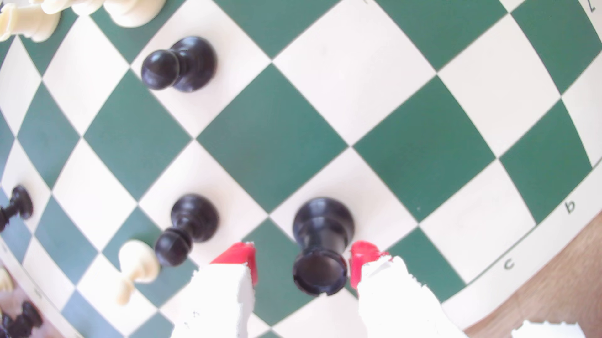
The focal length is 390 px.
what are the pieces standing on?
they're on a green and white chess board.
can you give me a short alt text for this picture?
a gripper with red tips reaches toward a black rook on a chess board, with other black and white pieces nearby.
The chess mat at (270, 136) — depth? Use a full sentence.
The camera sees the chess mat at (270, 136) at a depth of 12.4 cm.
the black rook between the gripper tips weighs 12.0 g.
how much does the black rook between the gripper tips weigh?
12.0 g
What distance is the point at (441, 282) from the camera at? Tell me briefly.
The scene depth at the point at (441, 282) is 13.8 cm.
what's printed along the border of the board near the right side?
there are small letters, including b and c, printed on the white border.
depth from camera for the point at (299, 304)
Tell me briefly.
The point at (299, 304) is at a depth of 14.4 cm.
Report the depth value at the black rook at (320, 246). Tell me briefly.
The depth of the black rook at (320, 246) is 10.8 cm.
